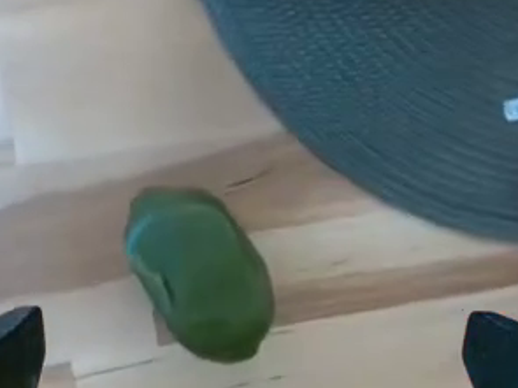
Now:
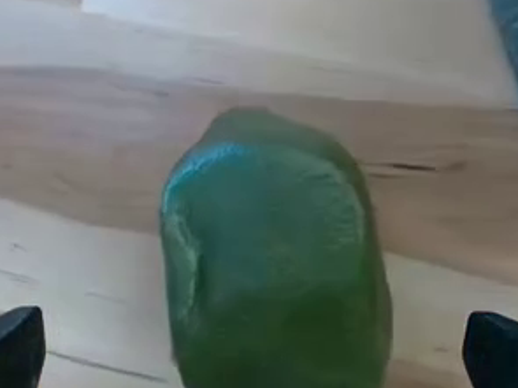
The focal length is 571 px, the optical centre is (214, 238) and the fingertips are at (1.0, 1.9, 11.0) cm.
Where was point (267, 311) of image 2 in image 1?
[206, 290]
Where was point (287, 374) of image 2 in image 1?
[228, 315]
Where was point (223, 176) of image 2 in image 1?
[155, 232]
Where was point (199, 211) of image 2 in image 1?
[150, 256]
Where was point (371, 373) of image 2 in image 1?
[267, 298]
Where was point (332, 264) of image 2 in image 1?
[226, 253]
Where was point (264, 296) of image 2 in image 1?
[201, 284]
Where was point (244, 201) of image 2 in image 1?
[172, 241]
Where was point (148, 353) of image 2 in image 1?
[146, 347]
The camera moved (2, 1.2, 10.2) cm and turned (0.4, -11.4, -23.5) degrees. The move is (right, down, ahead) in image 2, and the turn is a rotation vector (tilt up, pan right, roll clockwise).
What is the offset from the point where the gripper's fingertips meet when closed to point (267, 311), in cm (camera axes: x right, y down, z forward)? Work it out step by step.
Match in image 1: (206, 290)
Lens distortion: small
Corrected for the turn = (206, 290) rotated by (-0.4, 11.4, 23.5) degrees = (296, 310)
Shift in x = 296 - 267 = 29 px
Pixels from centre = 296 - 214 = 82 px
Depth = (focal length * move right - pixels from centre * move ahead) / shift = (571 * 2 - 82 * 10.2) / 29 = (1142 - 836.4) / 29 = 305.6 / 29 = 10.5 cm
Right of the camera = (x - centre x) * depth / focal length = (267 - 214) * 10.5 / 571 = 1.0 cm
Down from the camera = (y - centre y) * depth / focal length = (311 - 238) * 10.5 / 571 = 1.3 cm
Offset = (right, down, depth) - fingertips = (1.0, 1.3, 10.5) - (1.0, 1.9, 11.0) = (0.0, -0.6, -0.5) cm
Would closing now pinch that exact spot? yes
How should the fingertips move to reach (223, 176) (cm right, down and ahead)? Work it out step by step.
Match in image 1: (155, 232)
Lens distortion: small
Corrected for the turn = (155, 232) rotated by (-0.4, 11.4, 23.5) degrees = (272, 236)
Shift in y = 236 - 176 = 60 px
Pixels from centre = 236 - 238 = -2 px
Depth = (focal length * move down - pixels from centre * move ahead) / shift = (571 * 1.2 - (-2) * 10.2) / 60 = (685.2 - (-20.4)) / 60 = 705.6 / 60 = 11.8 cm
Right of the camera = (x - centre x) * depth / focal length = (223 - 214) * 11.8 / 571 = 0.2 cm
Down from the camera = (y - centre y) * depth / focal length = (176 - 238) * 11.8 / 571 = -1.3 cm
Offset = (right, down, depth) - fingertips = (0.2, -1.3, 11.8) - (1.0, 1.9, 11.0) = (-0.8, -3.2, 0.8) cm
Would closing now pinch that exact spot? no
